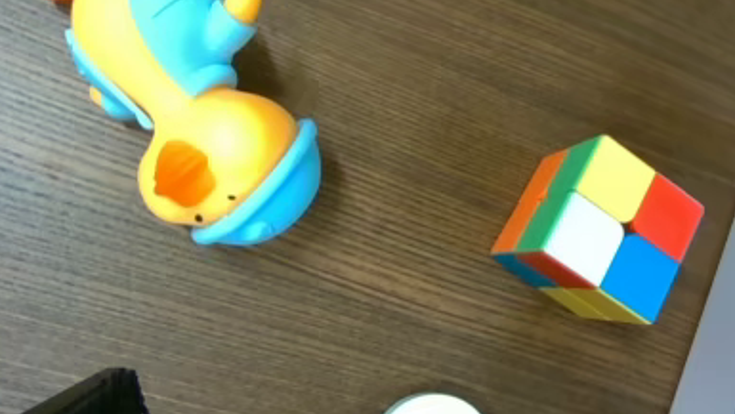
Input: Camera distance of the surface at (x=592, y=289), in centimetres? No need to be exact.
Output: 21 cm
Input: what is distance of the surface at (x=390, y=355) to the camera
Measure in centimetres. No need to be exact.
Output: 24 cm
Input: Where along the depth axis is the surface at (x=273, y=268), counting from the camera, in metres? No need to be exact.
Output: 0.24 m
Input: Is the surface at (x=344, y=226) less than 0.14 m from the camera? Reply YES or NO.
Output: NO
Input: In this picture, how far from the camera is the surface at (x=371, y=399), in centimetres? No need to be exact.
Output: 24 cm
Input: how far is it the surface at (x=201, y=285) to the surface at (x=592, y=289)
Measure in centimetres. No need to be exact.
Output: 14 cm
